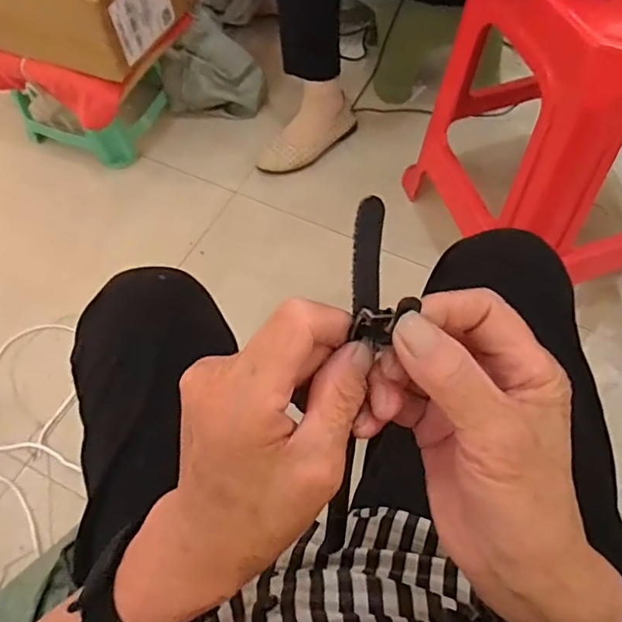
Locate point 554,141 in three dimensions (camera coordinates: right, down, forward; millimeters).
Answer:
(298, -206, 645)

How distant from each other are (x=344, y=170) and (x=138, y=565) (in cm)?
97.0

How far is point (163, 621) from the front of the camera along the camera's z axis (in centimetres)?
22.6

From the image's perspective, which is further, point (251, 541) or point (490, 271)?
point (490, 271)

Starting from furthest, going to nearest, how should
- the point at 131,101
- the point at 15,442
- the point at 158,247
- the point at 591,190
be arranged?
the point at 131,101, the point at 158,247, the point at 15,442, the point at 591,190

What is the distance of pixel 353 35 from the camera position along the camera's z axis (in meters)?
1.258

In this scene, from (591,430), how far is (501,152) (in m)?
0.797

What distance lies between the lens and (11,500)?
2.791ft

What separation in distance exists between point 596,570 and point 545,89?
1.940ft

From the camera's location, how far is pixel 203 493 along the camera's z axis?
20.0 cm

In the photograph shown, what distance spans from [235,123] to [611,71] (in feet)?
2.729

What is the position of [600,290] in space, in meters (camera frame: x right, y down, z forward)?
(0.520, -0.036, 0.942)

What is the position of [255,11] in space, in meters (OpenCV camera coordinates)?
(-0.127, -0.709, 1.307)

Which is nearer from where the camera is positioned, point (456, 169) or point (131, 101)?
point (456, 169)

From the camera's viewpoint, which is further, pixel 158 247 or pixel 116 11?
pixel 158 247

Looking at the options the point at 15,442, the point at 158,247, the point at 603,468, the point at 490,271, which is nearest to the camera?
the point at 603,468

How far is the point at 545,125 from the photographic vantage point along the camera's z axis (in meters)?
0.649

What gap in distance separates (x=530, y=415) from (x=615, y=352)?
79.2 centimetres

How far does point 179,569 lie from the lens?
0.217 meters

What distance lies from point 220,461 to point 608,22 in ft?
2.136

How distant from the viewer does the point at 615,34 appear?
574mm

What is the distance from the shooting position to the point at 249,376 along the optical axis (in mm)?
190

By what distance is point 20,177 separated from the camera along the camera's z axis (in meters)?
1.147
